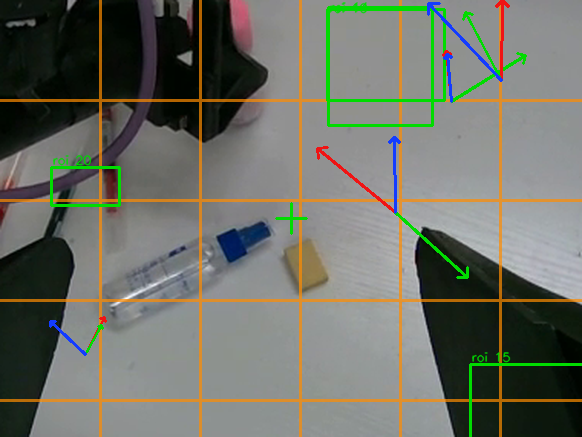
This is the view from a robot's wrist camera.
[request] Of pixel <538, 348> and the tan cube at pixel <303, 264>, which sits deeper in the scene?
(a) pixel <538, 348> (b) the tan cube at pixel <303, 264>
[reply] b
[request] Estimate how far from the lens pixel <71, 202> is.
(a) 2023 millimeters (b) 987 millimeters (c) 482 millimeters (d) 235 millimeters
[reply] c
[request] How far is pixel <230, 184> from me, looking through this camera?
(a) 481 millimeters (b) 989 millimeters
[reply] a
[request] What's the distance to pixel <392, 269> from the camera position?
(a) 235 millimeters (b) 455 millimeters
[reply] b
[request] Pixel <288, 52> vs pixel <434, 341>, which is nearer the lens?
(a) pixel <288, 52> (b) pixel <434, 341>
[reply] b
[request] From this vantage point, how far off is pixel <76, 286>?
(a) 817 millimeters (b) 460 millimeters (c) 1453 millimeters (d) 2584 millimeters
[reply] b
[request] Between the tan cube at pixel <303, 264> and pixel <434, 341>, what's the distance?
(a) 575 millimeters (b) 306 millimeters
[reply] b
